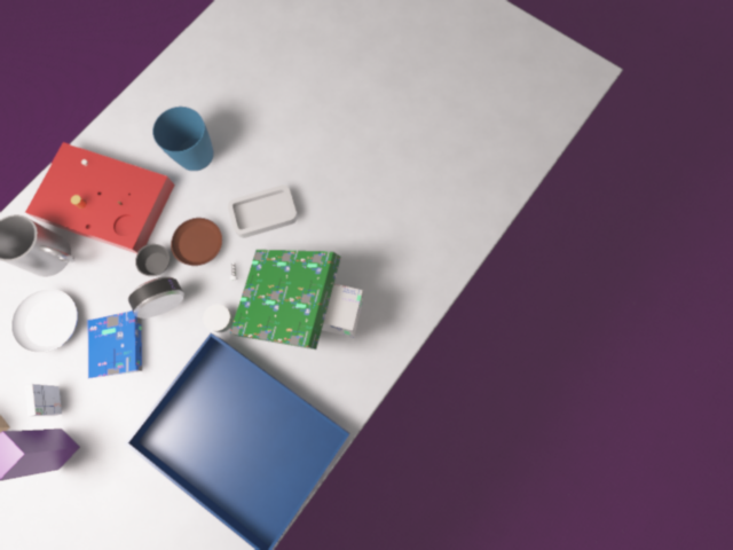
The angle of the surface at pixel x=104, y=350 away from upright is 74°.
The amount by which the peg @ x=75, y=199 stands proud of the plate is 21 millimetres.
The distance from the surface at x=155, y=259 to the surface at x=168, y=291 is 118 millimetres.
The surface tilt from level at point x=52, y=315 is 0°.
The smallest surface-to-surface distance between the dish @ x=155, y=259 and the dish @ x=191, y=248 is 7 millimetres.
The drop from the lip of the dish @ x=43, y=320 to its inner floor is 18 millimetres.
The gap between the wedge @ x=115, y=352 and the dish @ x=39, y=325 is 17 millimetres.
